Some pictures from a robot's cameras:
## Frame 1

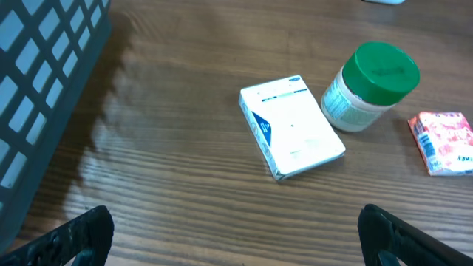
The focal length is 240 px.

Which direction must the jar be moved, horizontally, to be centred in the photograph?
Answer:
left
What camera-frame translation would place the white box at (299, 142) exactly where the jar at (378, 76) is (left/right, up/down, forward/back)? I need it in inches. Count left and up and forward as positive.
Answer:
[-2.7, +2.5, -1.0]
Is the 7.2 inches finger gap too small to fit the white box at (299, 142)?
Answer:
no
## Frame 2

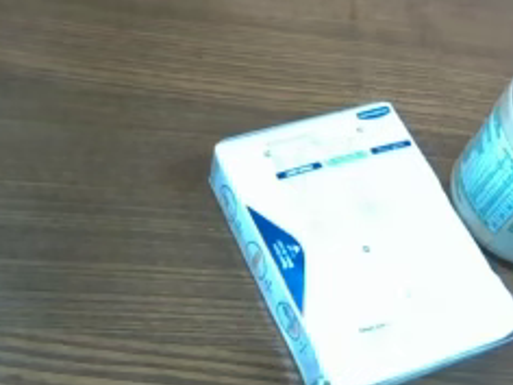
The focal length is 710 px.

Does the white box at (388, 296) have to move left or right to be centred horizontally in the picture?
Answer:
left
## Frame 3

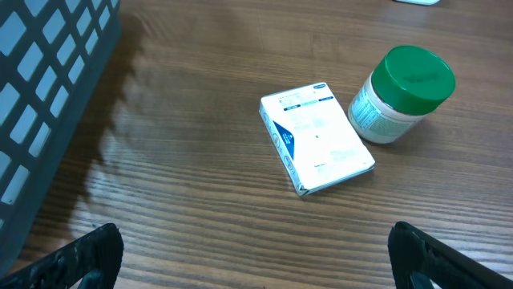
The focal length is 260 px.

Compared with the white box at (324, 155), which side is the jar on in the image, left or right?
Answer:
right
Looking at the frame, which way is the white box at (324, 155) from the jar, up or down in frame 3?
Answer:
down
